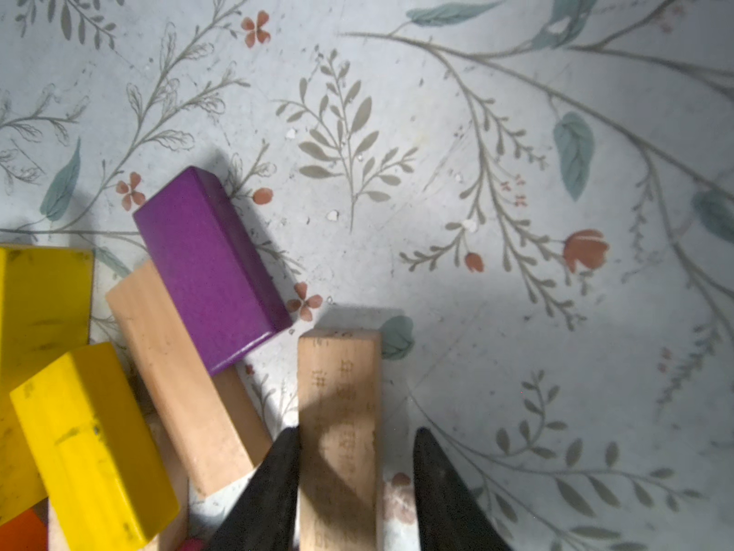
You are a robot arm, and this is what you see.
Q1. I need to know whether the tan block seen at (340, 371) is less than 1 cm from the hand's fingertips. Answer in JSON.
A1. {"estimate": false}

